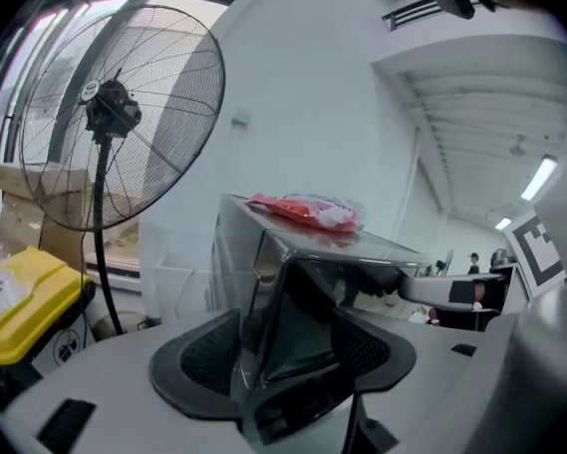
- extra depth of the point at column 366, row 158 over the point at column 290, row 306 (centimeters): 104.8
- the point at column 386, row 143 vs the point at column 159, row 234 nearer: point at column 159, row 234
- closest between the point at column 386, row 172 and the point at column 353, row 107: point at column 353, row 107
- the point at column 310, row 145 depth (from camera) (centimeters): 86.9
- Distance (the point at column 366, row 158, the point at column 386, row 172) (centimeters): 38.4
